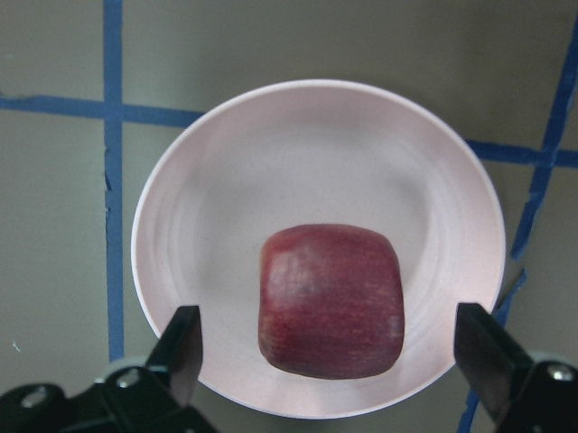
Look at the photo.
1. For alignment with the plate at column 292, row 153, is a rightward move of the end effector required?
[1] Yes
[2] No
2
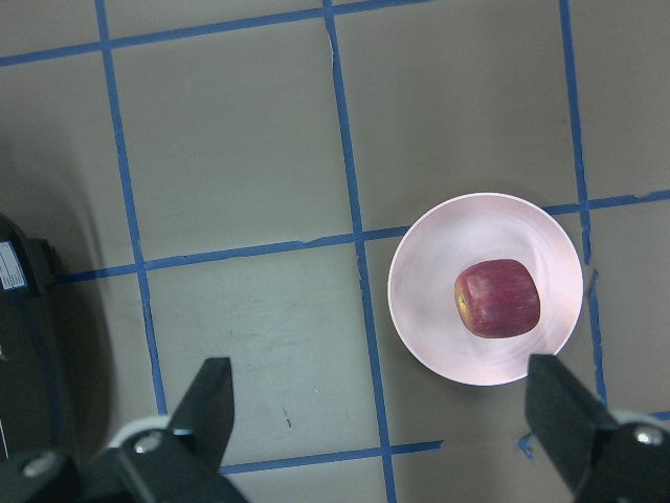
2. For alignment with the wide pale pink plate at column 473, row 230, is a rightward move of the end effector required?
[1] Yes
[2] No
1
